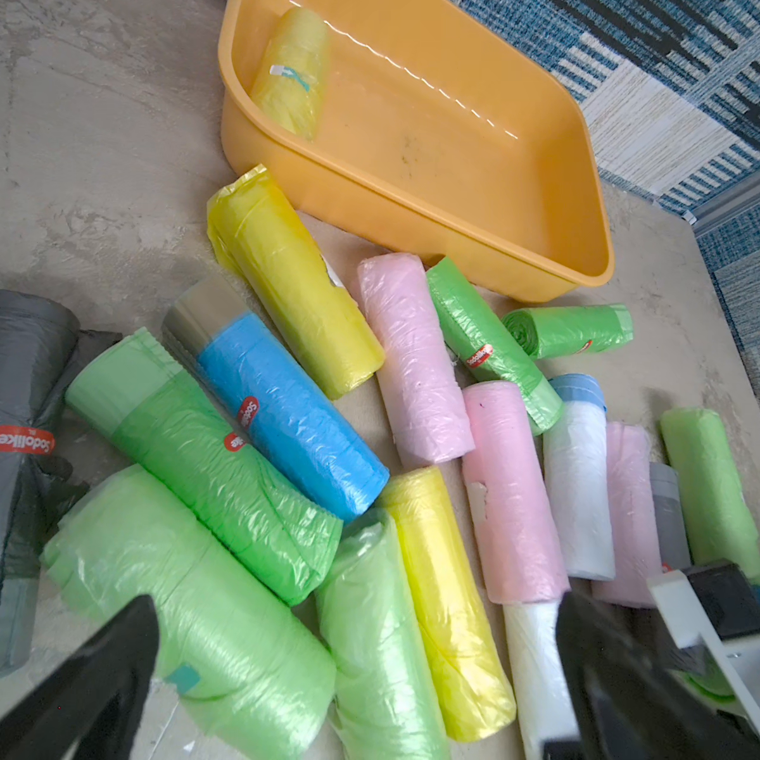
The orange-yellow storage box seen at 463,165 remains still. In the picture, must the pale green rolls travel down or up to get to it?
up
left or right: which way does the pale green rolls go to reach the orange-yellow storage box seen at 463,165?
right
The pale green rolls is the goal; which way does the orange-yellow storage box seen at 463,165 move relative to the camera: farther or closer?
closer
